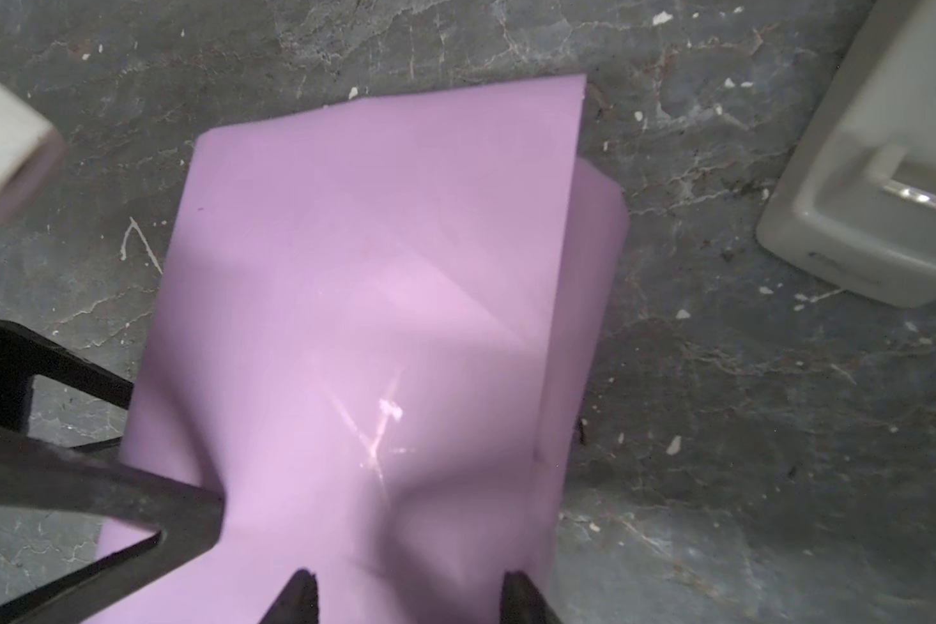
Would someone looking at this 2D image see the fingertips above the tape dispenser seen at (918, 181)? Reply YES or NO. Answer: NO.
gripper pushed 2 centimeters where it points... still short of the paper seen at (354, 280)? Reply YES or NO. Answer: YES.
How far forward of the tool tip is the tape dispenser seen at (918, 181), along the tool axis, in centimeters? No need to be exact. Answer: About 5 centimeters.
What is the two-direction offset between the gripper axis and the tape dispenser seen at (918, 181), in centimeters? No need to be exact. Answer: Right: 13 centimeters; up: 7 centimeters.
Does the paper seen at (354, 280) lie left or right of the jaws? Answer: Left.
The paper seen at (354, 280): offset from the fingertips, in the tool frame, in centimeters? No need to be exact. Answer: Left: 1 centimeter; up: 5 centimeters; forward: 5 centimeters.
